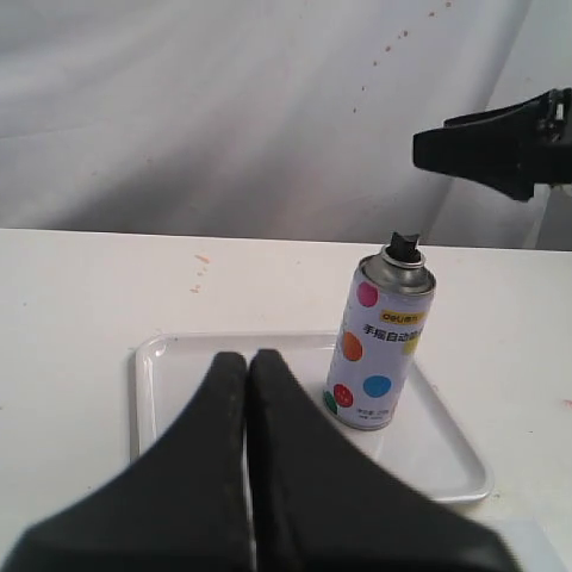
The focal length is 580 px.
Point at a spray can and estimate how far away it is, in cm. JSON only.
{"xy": [391, 297], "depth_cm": 42.7}
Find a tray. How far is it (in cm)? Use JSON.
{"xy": [422, 447], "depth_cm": 47.7}
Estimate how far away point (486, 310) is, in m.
0.677
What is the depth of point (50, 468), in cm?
41.4
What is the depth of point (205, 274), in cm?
66.7
